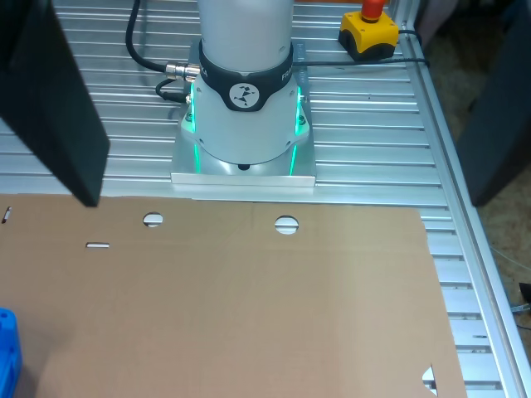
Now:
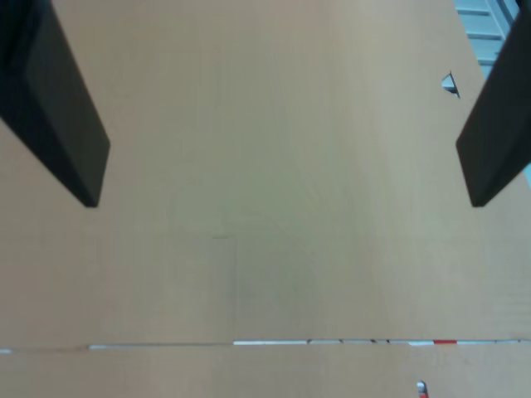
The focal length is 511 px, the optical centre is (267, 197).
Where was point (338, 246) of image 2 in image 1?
out of view
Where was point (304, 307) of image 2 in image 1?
out of view
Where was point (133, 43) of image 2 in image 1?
[159, 340]
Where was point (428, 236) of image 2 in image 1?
out of view
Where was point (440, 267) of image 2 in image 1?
out of view
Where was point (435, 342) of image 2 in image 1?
out of view
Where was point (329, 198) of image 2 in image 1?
out of view
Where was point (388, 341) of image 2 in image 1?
out of view
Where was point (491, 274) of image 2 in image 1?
out of view
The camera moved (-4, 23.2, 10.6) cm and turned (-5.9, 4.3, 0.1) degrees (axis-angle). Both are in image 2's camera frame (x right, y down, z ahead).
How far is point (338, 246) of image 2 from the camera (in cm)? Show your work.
Same point in image 1: out of view, so can't triangulate
Depth ~ 35.1 cm
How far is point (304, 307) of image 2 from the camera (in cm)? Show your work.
Same point in image 1: out of view, so can't triangulate
Depth ~ 32.2 cm
